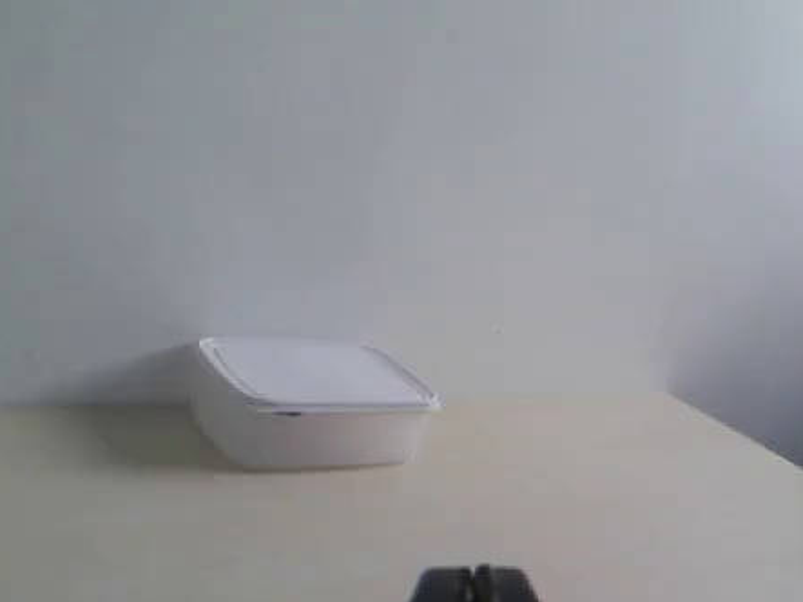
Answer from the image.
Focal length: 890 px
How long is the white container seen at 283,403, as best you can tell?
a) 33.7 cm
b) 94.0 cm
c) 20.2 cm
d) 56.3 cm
c) 20.2 cm
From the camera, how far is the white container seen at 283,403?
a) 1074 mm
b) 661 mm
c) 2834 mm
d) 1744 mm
b) 661 mm
